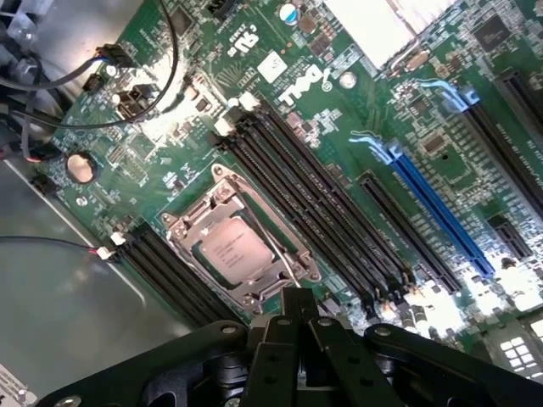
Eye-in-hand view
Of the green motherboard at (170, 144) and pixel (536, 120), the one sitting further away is the green motherboard at (170, 144).
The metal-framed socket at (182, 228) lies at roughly 23 centimetres from the camera.
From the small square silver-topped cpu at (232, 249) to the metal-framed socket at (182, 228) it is 4 centimetres.
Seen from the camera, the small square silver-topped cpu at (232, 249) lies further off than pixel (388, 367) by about 13 centimetres.
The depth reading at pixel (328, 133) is 19 centimetres.
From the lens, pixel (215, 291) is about 26 centimetres away.
